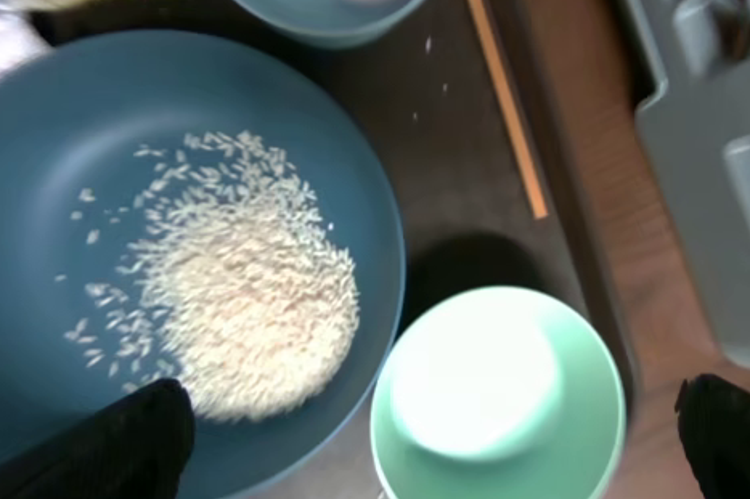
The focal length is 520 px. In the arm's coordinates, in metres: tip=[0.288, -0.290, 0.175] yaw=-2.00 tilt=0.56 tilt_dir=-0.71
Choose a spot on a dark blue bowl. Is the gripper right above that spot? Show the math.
Dark blue bowl: pixel (134, 89)
Where the gripper would land: (372, 315)
Error right in the picture: about -0.114 m
Error up in the picture: about 0.106 m
Picture right, in the arm's axes = (cos(yaw), sin(yaw)) = (cos(-2.00), sin(-2.00)) = (-0.416, -0.909)
Picture up, in the arm's axes = (-sin(yaw), cos(yaw)) = (0.909, -0.416)
Move = error right * picture right + error up * picture up = -0.114 * (-0.416, -0.909) + 0.106 * (0.909, -0.416) = (0.144, 0.060) m
Target = tip + move = (0.288, -0.290) + (0.144, 0.060) = (0.432, -0.230) m
Length of the move = sqrt(0.144^2 + 0.060^2) = 0.156 m
Lined up (within 0.02 m)? 0.156 >= 0.02, so no
